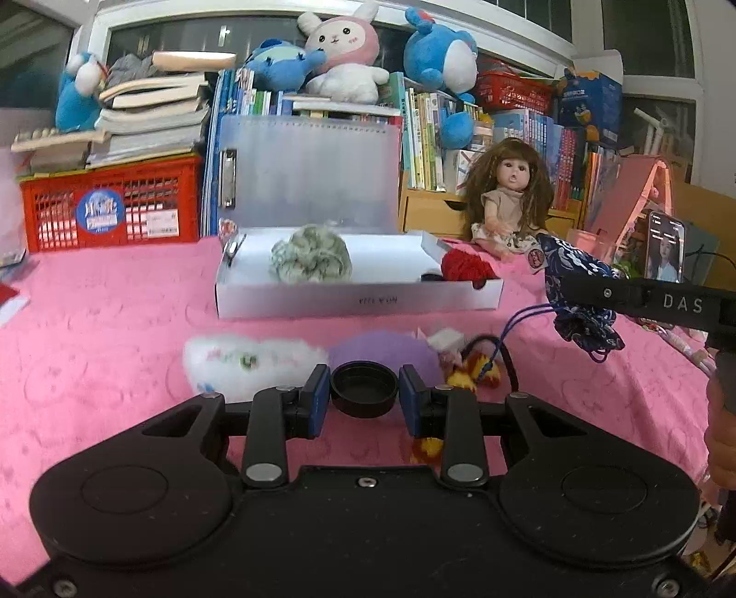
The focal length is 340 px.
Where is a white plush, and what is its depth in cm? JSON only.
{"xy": [353, 83], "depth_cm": 58.5}
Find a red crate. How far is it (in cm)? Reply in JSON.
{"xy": [106, 206], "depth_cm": 45.6}
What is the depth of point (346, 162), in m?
0.578
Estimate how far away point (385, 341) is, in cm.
22.3
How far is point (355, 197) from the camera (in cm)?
60.2
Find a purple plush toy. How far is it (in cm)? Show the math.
Pixel: (392, 349)
Opposite edges: (336, 345), (439, 364)
Size in pixels = √((439 − 336)² + (364 − 345)²) = 105 px
Actual size ≈ 6.8 cm
Depth = focal length × actual size ÷ size in pixels = 340 × 6.8 ÷ 105 = 22.0 cm
